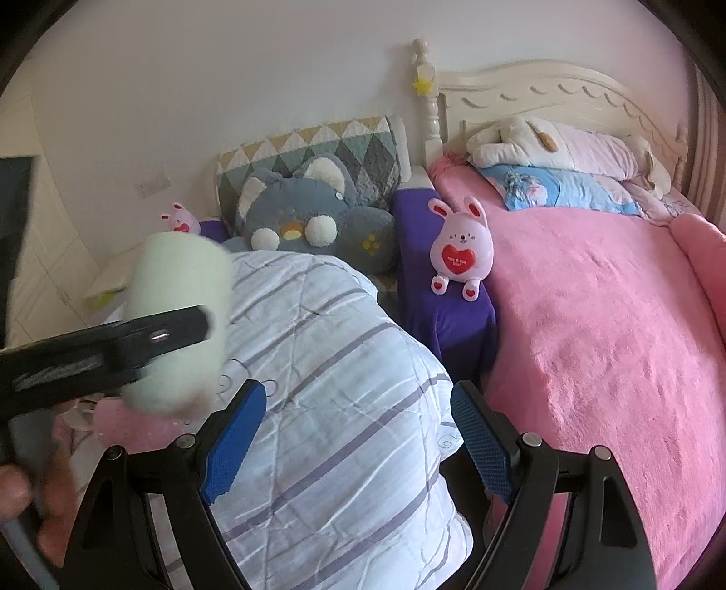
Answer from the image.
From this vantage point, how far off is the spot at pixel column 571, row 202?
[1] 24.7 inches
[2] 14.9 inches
1
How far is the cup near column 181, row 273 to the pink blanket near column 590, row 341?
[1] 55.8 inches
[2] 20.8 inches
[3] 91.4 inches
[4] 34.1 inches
2
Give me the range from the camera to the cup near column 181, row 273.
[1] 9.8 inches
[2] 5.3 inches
2
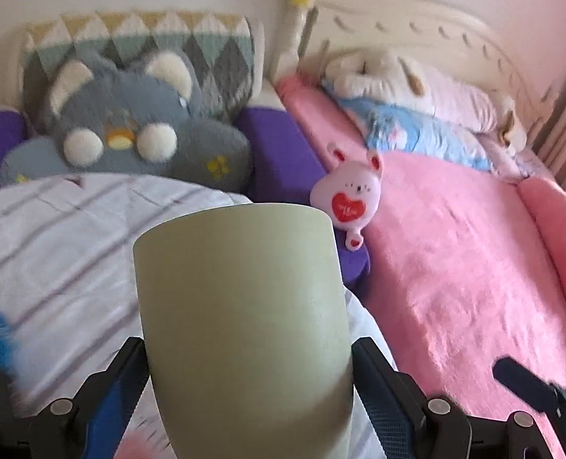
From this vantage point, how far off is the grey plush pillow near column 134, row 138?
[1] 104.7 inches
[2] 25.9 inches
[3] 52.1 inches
2
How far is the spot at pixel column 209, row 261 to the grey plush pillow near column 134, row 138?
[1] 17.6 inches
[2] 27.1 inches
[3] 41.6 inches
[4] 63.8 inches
2
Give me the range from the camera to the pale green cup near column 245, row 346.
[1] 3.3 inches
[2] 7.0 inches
1
